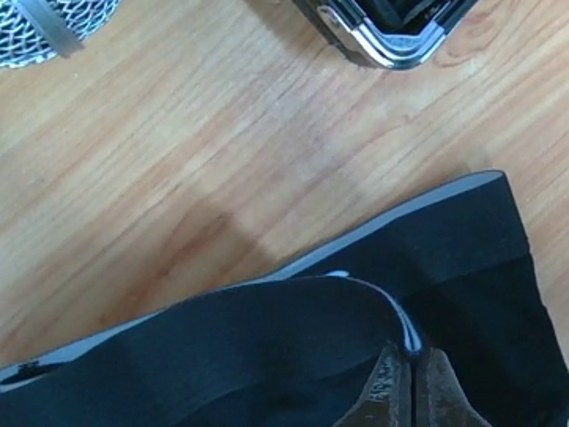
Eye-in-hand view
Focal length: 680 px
Between the surface at (189,249) and the black underwear seen at (213,361), the distance is 3 centimeters.
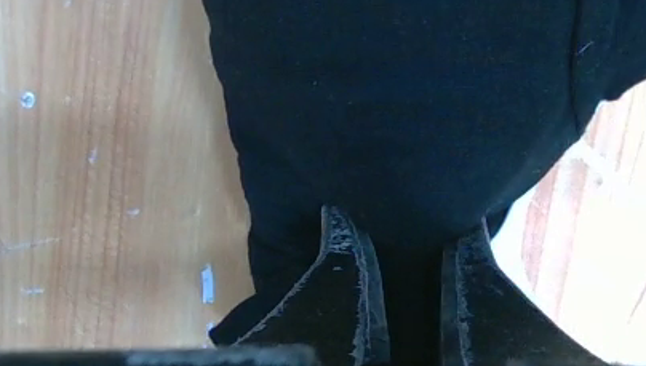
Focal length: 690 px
Between the black underwear seen at (421,66) and the surface at (398,128), the distance is 1 centimeter.
